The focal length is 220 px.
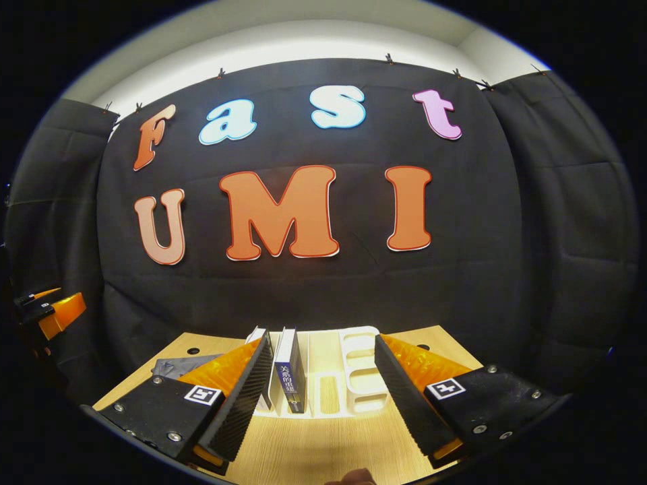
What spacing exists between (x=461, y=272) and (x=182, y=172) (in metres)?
1.068

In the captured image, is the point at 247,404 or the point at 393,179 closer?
the point at 247,404

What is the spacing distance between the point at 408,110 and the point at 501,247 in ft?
2.194

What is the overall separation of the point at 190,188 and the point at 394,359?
0.767 metres

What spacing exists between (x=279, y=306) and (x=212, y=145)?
673 mm

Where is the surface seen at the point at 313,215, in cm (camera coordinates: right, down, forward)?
(-3.0, -8.9, 61.6)

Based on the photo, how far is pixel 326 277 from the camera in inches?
26.23

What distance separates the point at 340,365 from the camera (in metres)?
0.527

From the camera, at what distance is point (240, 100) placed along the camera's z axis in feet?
1.883

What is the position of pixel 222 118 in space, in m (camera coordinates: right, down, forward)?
(-0.352, -0.508, 0.584)

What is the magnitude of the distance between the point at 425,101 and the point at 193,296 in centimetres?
120.0

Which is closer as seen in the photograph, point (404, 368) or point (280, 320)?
point (404, 368)

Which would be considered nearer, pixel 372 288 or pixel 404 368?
pixel 404 368

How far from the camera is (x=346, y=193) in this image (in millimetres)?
609

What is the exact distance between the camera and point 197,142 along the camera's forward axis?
59.0 centimetres

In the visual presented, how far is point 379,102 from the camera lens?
22.40 inches

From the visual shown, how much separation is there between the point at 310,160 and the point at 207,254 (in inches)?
18.94

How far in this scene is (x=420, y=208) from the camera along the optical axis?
2.000 ft

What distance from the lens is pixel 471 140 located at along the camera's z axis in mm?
576

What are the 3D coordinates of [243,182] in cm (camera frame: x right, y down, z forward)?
(-24.0, -20.7, 59.8)

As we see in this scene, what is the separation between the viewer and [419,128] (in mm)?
577
